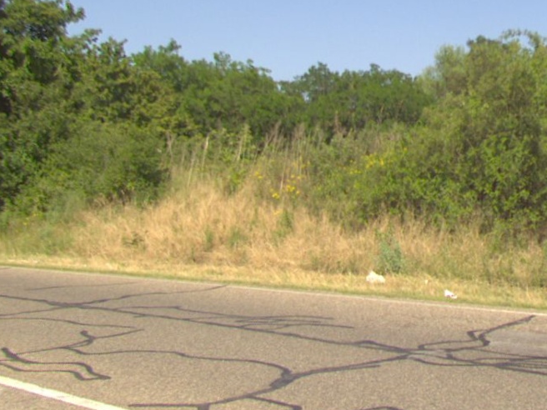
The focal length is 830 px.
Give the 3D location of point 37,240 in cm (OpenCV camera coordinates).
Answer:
(-538, 79, 2062)

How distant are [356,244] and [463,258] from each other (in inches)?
89.5

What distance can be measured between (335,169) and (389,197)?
7.00ft

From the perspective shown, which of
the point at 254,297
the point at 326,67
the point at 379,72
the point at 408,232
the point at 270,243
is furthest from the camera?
the point at 326,67

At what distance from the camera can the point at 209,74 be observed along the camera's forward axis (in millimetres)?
64408

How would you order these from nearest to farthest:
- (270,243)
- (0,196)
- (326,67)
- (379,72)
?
1. (270,243)
2. (0,196)
3. (379,72)
4. (326,67)

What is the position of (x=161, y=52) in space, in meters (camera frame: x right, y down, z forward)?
(-8.04, -11.01, 63.14)

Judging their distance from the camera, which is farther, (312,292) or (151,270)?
(151,270)

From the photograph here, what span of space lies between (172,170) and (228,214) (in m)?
5.14

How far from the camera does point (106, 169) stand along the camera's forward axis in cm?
2147

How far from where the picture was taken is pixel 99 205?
21.2 m

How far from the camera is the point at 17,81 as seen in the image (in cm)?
2498

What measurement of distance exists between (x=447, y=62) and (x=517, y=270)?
6591 centimetres

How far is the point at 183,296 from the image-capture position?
11.8m

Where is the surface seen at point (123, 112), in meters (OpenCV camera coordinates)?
(-8.23, -5.15, 48.65)

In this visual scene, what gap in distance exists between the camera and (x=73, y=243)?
19.3 meters

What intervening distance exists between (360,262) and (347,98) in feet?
123

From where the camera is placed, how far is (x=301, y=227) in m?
16.5

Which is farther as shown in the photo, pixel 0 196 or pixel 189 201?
pixel 0 196

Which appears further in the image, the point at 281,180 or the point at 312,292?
the point at 281,180

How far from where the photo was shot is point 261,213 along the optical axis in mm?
17605

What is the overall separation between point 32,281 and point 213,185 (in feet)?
18.8

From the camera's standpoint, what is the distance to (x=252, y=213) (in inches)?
700
